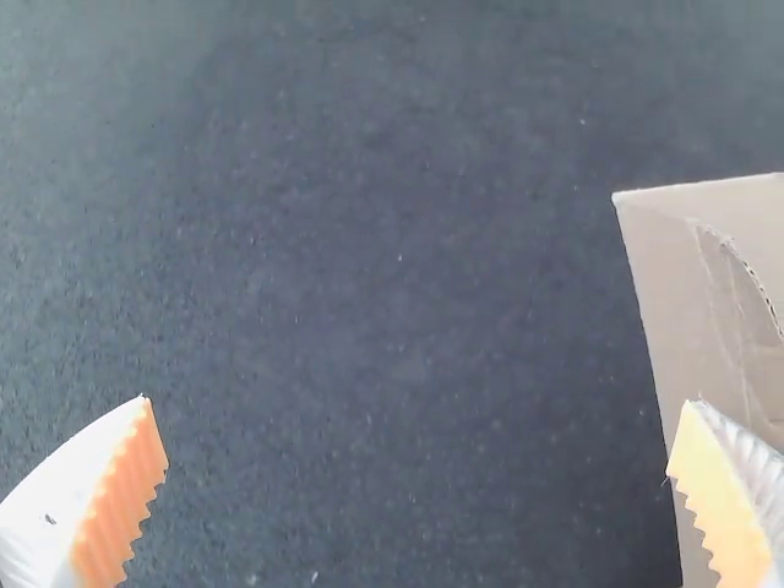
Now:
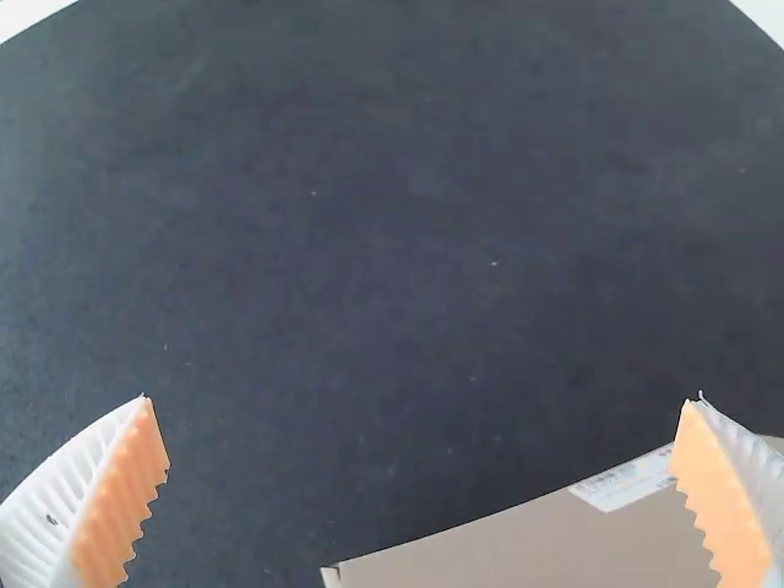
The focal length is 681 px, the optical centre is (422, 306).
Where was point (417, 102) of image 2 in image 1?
[678, 64]
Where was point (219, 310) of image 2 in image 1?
[474, 228]
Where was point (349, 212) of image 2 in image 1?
[623, 155]
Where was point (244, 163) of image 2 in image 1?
[498, 73]
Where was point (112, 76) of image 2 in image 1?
out of view
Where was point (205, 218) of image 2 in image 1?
[453, 120]
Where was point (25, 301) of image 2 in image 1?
[187, 169]
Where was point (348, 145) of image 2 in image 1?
[615, 85]
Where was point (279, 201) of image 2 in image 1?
[544, 123]
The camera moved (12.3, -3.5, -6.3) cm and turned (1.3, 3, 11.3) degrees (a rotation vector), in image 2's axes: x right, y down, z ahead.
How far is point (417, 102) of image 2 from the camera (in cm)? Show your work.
Match in image 1: (678, 64)
Lens distortion: too large to triangulate
Estimated depth ≈ 47.8 cm
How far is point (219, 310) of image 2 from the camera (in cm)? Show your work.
Match in image 1: (474, 228)
Lens distortion: too large to triangulate
Estimated depth ≈ 39.3 cm
